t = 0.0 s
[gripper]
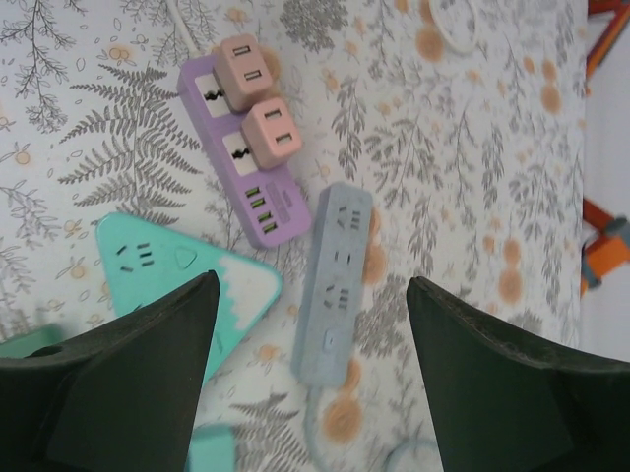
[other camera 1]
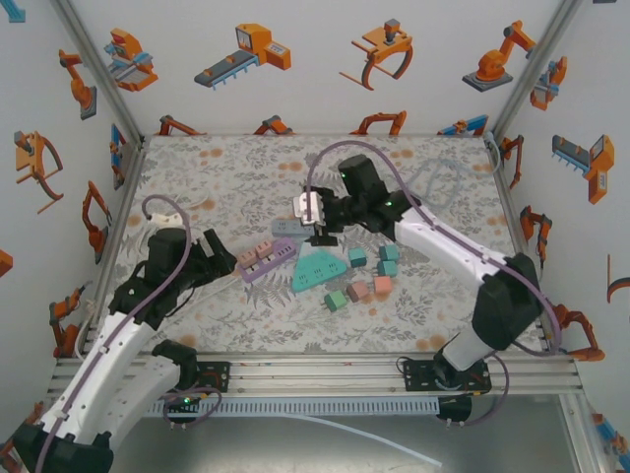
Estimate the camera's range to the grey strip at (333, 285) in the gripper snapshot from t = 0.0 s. The image puts the grey strip at (333, 285) in the gripper snapshot from t = 0.0 s at a depth of 0.331 m.
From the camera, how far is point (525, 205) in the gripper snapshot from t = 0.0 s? The image puts point (525, 205) in the gripper snapshot from t = 0.0 s at a depth of 0.476 m.
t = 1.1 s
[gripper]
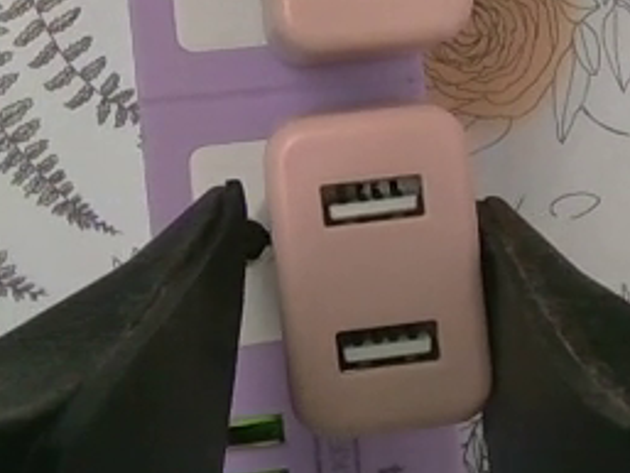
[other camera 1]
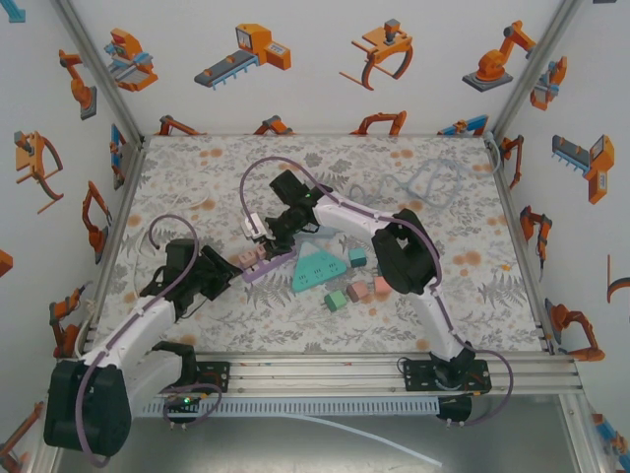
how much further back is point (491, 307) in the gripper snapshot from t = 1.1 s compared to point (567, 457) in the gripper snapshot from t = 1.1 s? The depth of point (491, 307) in the gripper snapshot from t = 1.1 s exceeds that of point (567, 457) in the gripper snapshot from t = 1.1 s by 0.042 m.
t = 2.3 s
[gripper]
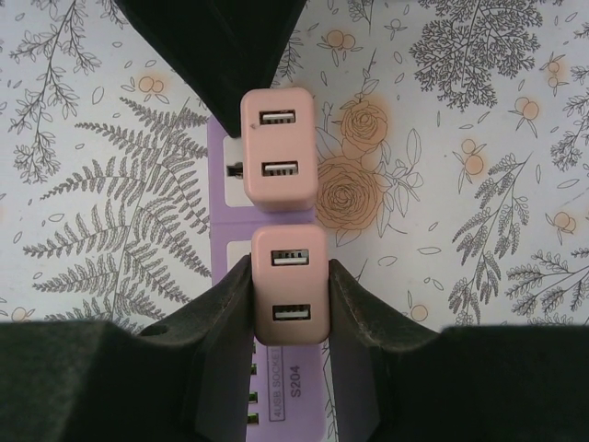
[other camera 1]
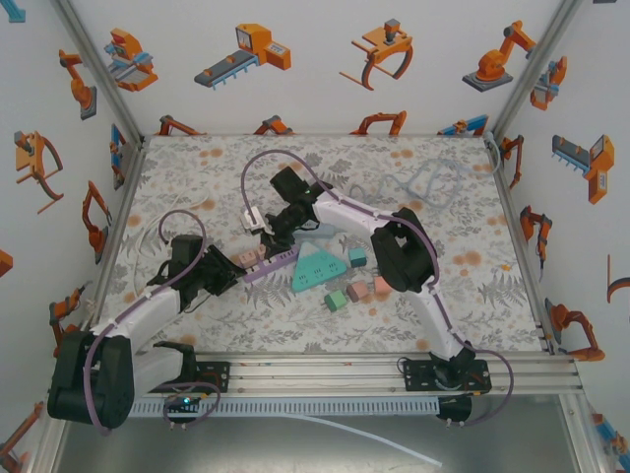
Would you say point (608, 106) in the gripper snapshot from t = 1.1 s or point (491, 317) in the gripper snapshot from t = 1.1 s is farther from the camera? Of point (608, 106) in the gripper snapshot from t = 1.1 s and point (491, 317) in the gripper snapshot from t = 1.1 s, the one with the larger depth is point (608, 106) in the gripper snapshot from t = 1.1 s.
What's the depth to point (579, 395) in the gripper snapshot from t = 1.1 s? The image puts point (579, 395) in the gripper snapshot from t = 1.1 s at a depth of 0.075 m.
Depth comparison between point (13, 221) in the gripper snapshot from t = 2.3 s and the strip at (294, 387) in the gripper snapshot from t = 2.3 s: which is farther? Of the two, point (13, 221) in the gripper snapshot from t = 2.3 s and the strip at (294, 387) in the gripper snapshot from t = 2.3 s, the farther is point (13, 221) in the gripper snapshot from t = 2.3 s.
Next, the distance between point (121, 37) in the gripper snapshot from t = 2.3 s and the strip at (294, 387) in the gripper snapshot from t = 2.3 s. The estimated distance from the strip at (294, 387) in the gripper snapshot from t = 2.3 s to point (121, 37) in the gripper snapshot from t = 2.3 s is 0.204 m.
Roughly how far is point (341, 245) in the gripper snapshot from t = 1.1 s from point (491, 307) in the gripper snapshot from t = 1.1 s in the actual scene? In the real scene, point (341, 245) in the gripper snapshot from t = 1.1 s and point (491, 307) in the gripper snapshot from t = 1.1 s are separated by 0.020 m, point to point.
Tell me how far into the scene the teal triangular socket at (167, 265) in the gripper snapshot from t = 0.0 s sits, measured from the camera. The range from the camera to the teal triangular socket at (167, 265) in the gripper snapshot from t = 0.0 s is 0.271 m.
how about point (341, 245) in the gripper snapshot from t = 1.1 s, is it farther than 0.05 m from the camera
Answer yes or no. Yes
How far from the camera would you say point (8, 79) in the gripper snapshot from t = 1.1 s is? In camera coordinates, point (8, 79) in the gripper snapshot from t = 1.1 s has a depth of 0.187 m.
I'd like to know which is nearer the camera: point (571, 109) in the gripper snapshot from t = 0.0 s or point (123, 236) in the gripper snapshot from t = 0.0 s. Measured from the camera, the closer of point (571, 109) in the gripper snapshot from t = 0.0 s and point (123, 236) in the gripper snapshot from t = 0.0 s is point (123, 236) in the gripper snapshot from t = 0.0 s.
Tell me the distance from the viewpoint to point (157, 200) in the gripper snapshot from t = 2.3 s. The distance between the camera and point (157, 200) in the gripper snapshot from t = 2.3 s comes out to 0.196 m.
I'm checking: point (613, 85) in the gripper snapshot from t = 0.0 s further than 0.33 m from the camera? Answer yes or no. Yes
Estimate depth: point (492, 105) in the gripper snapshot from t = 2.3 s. The depth of point (492, 105) in the gripper snapshot from t = 2.3 s is 0.210 m.
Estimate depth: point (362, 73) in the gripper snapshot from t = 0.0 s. The depth of point (362, 73) in the gripper snapshot from t = 0.0 s is 0.398 m.
